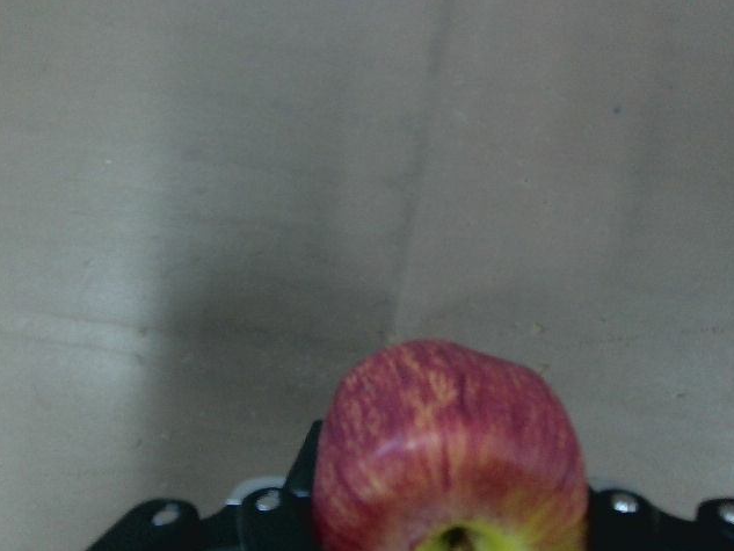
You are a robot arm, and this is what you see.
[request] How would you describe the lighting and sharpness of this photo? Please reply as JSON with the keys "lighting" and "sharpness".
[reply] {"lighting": "dim", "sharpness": "slightly soft"}
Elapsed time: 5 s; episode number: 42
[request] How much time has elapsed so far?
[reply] 5 s
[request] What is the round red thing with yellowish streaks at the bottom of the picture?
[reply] It looks like an apple.
[request] How far back from the lens is the apple seen at <449, 449>? A rough figure will do.
[reply] approximately 10 cm
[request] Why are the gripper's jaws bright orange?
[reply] They aren't orange; the gripper's jaws are black.
